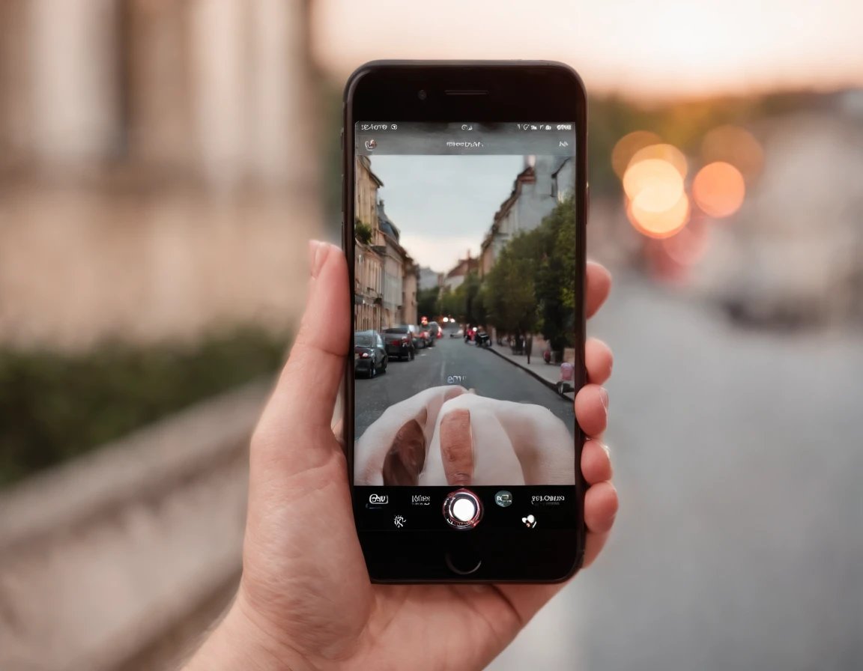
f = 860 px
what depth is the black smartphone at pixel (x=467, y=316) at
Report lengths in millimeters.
Around 237 millimeters.
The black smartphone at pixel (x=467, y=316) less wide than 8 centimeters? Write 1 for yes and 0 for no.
1
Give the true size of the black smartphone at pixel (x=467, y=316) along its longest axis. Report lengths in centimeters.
I'd put the black smartphone at pixel (x=467, y=316) at 13.9 centimeters.
